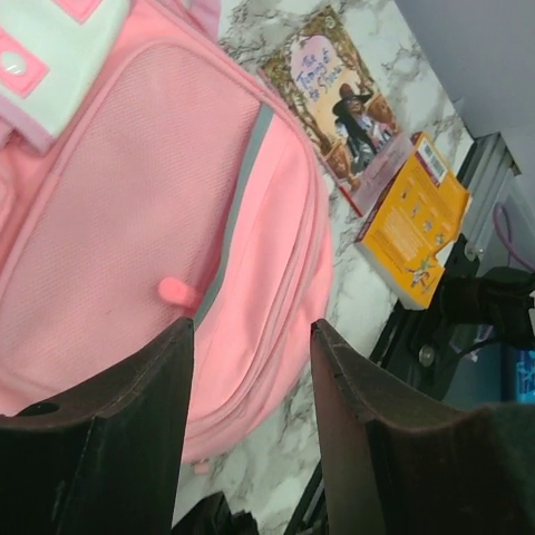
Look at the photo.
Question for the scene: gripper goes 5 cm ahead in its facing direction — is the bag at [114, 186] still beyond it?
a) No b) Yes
b
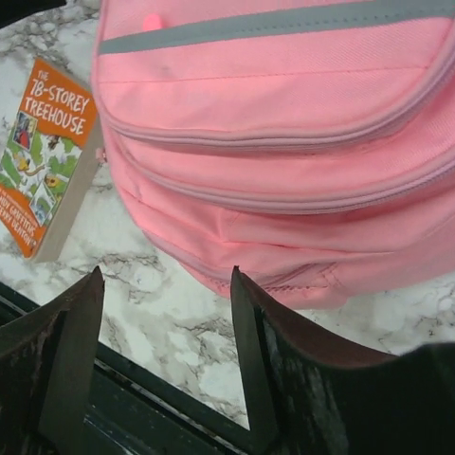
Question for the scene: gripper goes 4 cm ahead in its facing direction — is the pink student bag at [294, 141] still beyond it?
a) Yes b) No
a
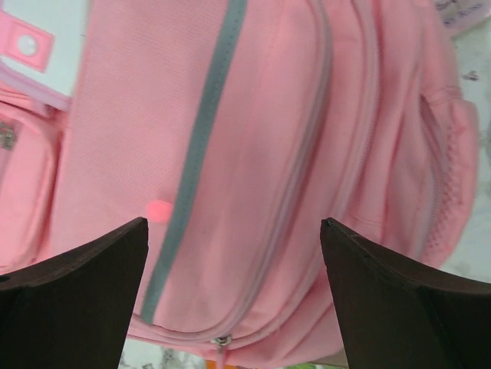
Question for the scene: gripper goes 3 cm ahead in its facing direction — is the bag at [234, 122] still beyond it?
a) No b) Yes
b
